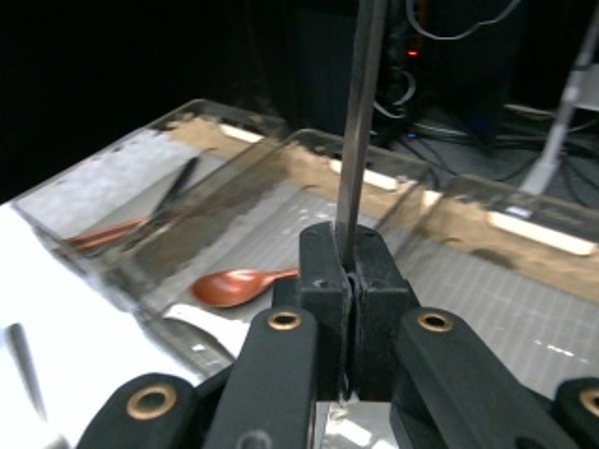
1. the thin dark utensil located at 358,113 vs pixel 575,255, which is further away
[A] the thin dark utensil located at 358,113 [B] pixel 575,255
[B] pixel 575,255
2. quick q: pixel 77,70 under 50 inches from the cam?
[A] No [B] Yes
[B] Yes
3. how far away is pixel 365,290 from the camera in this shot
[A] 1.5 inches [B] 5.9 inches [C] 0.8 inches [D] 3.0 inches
[D] 3.0 inches
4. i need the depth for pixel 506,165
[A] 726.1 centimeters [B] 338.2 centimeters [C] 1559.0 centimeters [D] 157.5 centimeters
[D] 157.5 centimeters
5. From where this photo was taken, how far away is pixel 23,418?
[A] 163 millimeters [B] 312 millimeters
[B] 312 millimeters
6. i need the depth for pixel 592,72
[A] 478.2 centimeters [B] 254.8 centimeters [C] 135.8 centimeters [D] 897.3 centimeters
[C] 135.8 centimeters
